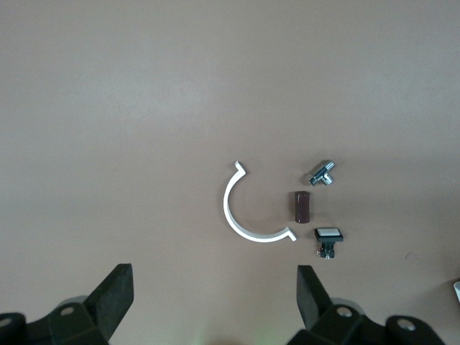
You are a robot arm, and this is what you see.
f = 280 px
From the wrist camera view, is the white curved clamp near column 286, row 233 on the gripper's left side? no
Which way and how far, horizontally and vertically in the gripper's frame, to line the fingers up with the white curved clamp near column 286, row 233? 12.1 cm to the right, then 9.2 cm down
